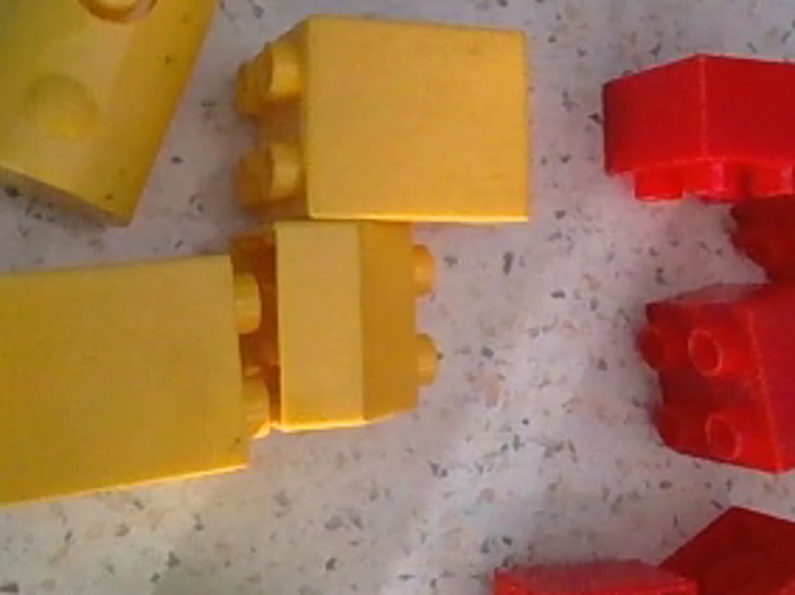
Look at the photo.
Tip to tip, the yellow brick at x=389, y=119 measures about 4.5 centimeters.
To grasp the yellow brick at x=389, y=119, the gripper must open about 3.1 centimeters.
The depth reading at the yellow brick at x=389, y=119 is 17.2 centimeters.
